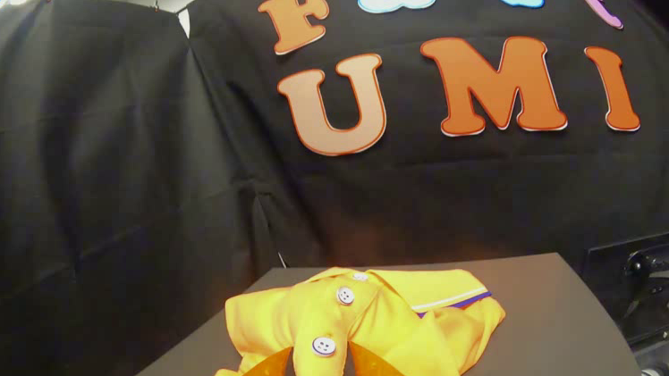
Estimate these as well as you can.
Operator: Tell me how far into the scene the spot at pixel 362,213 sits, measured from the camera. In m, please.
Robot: 0.855 m
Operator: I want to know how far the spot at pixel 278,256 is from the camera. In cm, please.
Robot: 97.4 cm
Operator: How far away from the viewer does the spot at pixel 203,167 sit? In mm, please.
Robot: 782 mm
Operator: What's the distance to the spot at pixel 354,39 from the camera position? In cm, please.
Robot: 73.1 cm
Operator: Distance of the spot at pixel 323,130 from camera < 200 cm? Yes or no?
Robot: Yes
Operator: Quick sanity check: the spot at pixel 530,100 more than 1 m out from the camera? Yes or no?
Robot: No
